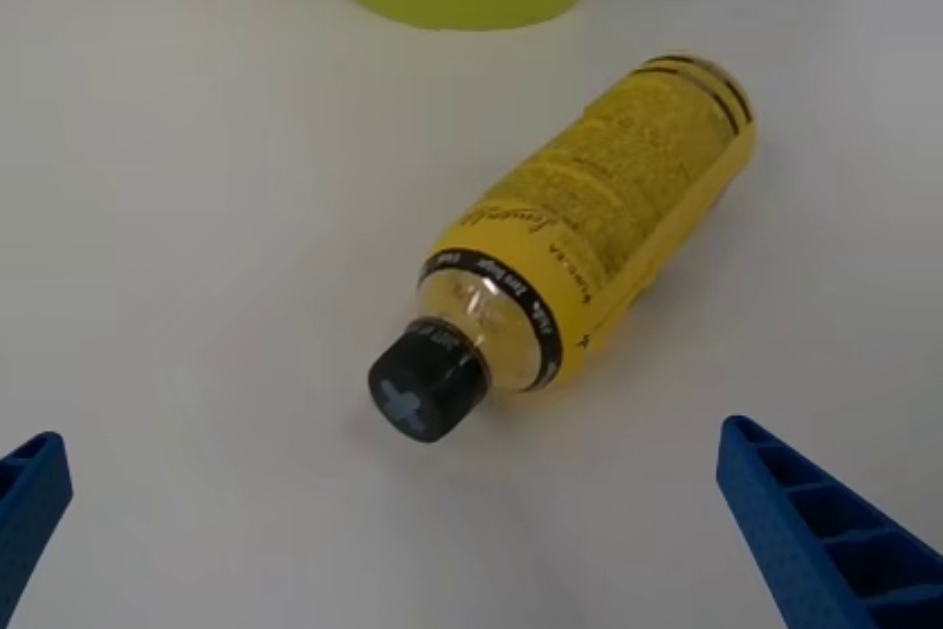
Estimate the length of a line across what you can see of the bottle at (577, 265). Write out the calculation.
Real size ~ 5.9 cm
Endpoints: (496, 184), (623, 311)
Apparent size = sqrt((623 - 496)**2 + (311 - 184)**2) = 180 px
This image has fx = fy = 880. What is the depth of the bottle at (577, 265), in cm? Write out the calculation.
Distance from the camera = focal length * real size / apparent size = 880 * 5.9 / 180 = 28.8 cm
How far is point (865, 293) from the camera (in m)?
0.343
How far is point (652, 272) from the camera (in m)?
0.307
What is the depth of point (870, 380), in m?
0.306
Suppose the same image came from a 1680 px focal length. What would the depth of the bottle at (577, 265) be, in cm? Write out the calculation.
Distance from the camera = focal length * real size / apparent size = 1680 * 5.9 / 180 = 55.1 cm
